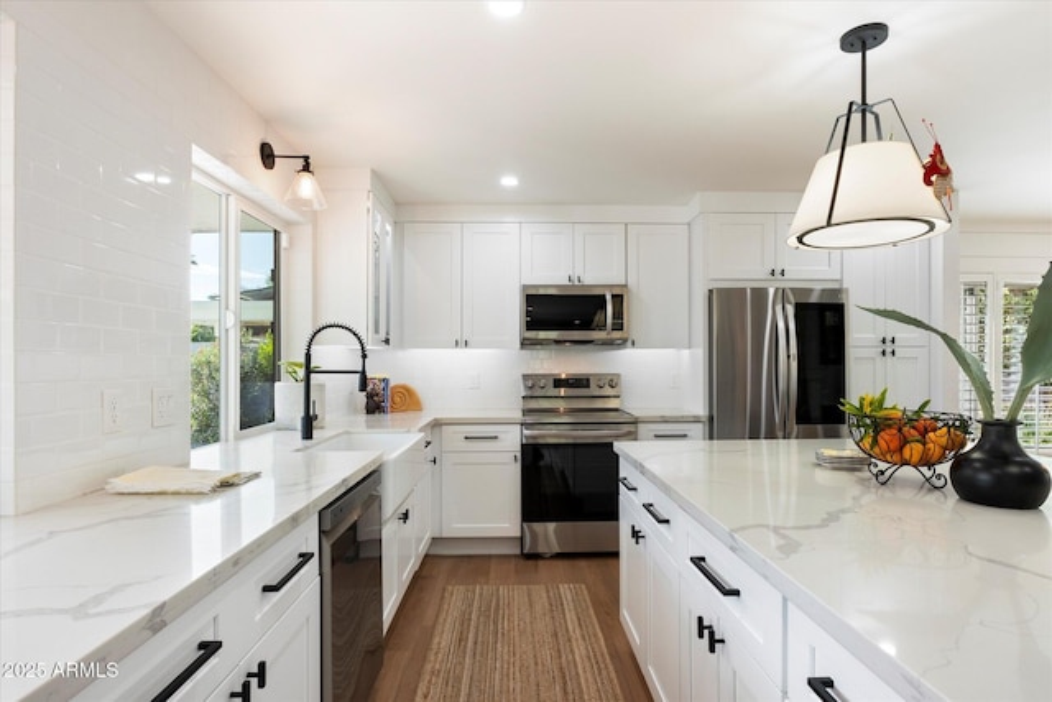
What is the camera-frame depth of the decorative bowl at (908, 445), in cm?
143.5
